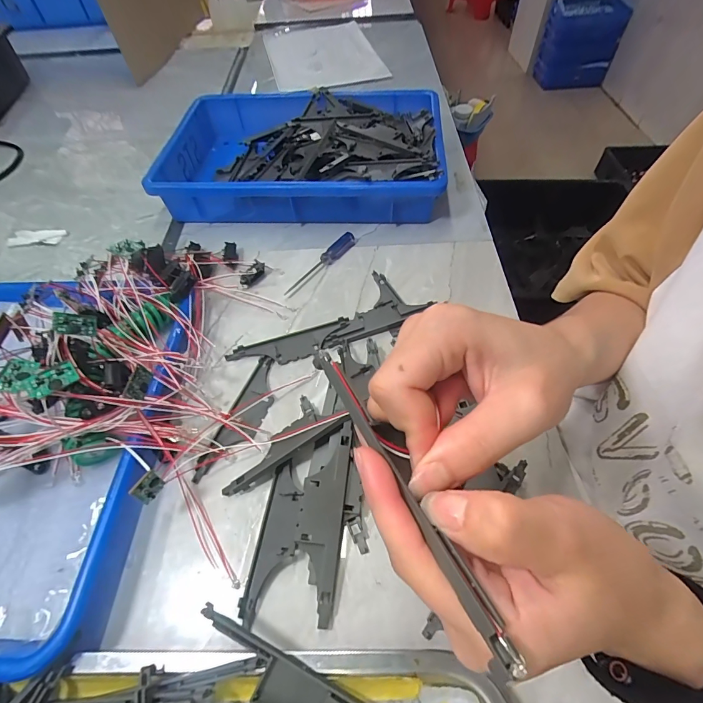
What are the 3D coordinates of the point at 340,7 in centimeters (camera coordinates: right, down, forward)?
(-3.1, -97.0, 107.5)

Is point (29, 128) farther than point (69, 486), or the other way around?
point (29, 128)

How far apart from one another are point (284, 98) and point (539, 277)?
881mm

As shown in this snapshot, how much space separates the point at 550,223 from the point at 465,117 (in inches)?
16.94

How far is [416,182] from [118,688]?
0.502 m

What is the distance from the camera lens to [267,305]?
0.416 m

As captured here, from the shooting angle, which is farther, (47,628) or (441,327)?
(47,628)

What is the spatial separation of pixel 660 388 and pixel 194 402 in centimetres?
34.4

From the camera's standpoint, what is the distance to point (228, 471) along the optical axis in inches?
12.66

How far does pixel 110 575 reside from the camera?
277 millimetres

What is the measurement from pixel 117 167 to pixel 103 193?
84mm

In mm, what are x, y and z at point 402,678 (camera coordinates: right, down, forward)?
(31, 197, 229)

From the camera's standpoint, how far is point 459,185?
1.799 ft

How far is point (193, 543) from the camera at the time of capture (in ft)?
0.953

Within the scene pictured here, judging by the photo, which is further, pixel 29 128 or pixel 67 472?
pixel 29 128

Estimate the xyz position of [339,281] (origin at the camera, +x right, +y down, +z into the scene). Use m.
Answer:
(-0.014, -0.081, 0.438)

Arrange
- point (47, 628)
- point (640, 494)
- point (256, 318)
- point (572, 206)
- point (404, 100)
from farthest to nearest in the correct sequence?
point (572, 206) > point (404, 100) > point (256, 318) > point (47, 628) > point (640, 494)

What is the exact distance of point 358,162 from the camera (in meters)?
0.488

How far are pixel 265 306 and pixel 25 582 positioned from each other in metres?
0.291

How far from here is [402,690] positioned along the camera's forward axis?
230 mm

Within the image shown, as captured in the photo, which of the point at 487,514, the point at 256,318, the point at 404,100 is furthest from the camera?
the point at 404,100

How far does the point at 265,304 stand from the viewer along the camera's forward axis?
41.7 centimetres

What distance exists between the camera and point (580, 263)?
1.063ft
